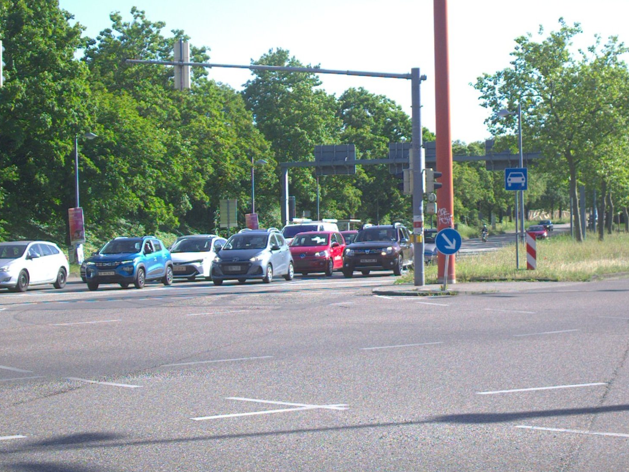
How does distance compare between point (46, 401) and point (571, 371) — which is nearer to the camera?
point (46, 401)

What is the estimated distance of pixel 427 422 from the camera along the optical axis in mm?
10980

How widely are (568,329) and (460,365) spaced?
18.9ft

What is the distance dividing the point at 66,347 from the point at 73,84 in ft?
135

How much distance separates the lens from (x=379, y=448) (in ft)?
31.8

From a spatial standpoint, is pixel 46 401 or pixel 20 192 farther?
pixel 20 192

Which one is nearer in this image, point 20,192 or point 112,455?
point 112,455

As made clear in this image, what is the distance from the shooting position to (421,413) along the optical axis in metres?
11.6

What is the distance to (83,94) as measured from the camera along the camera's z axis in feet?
198

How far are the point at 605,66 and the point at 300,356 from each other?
56.5 m

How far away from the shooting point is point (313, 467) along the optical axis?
29.9ft

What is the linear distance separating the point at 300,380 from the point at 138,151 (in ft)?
182

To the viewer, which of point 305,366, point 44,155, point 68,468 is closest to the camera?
point 68,468

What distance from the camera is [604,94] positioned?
227ft

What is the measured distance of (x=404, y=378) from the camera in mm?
14224

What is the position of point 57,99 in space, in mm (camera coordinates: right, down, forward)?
(-10454, -5517, 59432)

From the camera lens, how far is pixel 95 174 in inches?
2645

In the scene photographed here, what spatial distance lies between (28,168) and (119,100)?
8.72 metres

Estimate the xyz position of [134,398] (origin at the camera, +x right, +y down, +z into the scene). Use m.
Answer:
(-1.54, 1.38, 12.53)

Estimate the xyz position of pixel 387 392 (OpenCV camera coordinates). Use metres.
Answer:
(0.65, 1.38, 13.08)

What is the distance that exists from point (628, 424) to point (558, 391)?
2.29 m

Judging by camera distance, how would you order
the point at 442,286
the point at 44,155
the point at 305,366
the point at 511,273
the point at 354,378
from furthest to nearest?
the point at 44,155
the point at 511,273
the point at 442,286
the point at 305,366
the point at 354,378

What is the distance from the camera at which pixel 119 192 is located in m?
68.3
